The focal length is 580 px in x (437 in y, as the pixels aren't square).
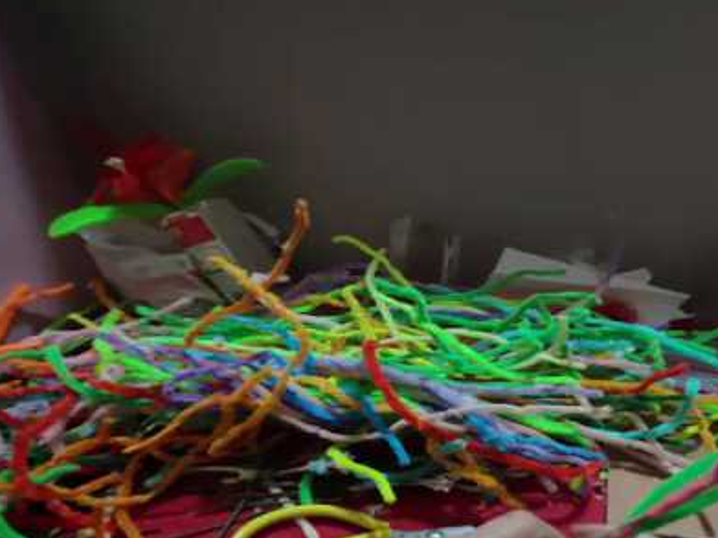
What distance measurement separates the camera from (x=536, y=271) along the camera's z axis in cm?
48.0

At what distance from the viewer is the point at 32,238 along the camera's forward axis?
565 millimetres

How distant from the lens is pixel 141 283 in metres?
0.577

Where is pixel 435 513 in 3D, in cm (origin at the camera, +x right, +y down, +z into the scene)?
(4.2, 18.3, 30.1)

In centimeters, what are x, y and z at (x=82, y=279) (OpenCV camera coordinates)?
(-24.1, 2.0, 60.1)

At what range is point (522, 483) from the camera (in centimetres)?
32.0

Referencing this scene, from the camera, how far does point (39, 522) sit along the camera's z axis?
325 millimetres

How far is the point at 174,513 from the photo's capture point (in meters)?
0.329

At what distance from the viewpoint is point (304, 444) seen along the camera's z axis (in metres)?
0.369

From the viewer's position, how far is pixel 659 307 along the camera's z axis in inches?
19.19

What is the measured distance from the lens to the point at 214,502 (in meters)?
0.333
